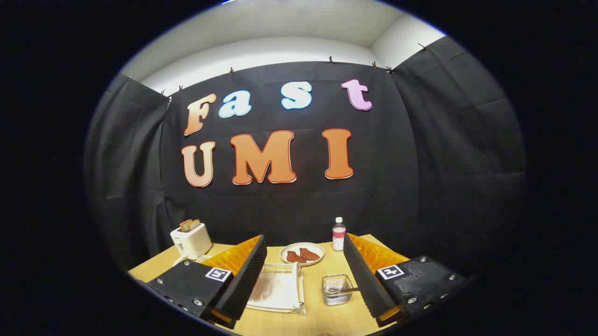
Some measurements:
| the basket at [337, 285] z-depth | 0.302 meters. |
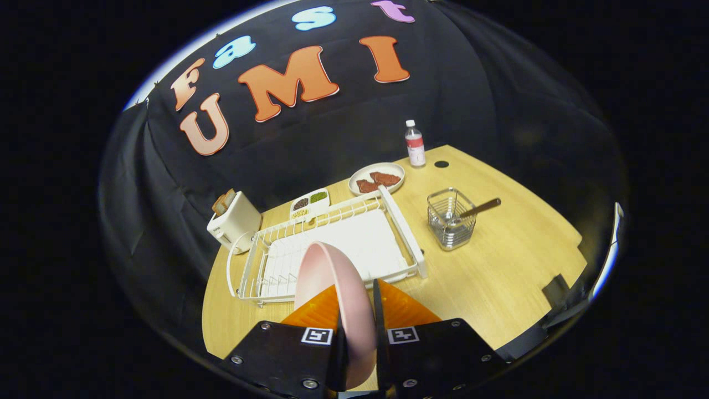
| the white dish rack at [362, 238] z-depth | 0.424 meters. |
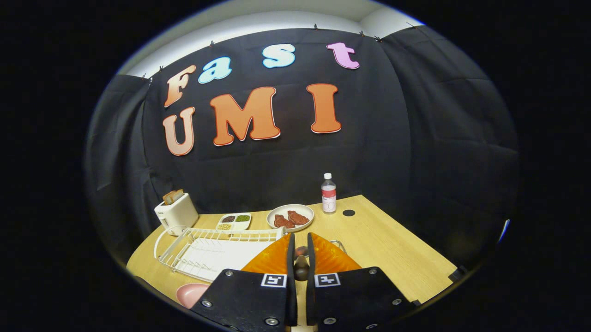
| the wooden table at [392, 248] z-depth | 0.316 meters. |
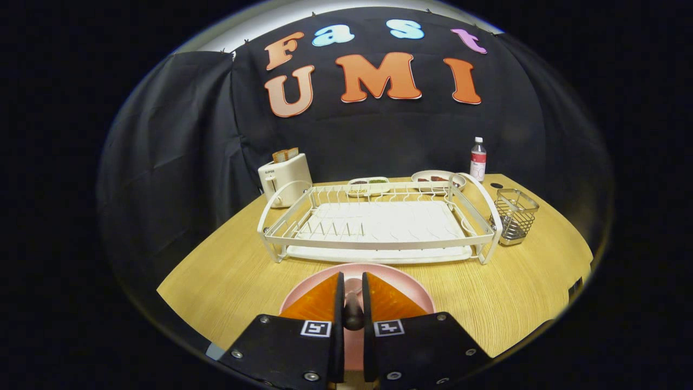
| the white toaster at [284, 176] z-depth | 0.498 meters. |
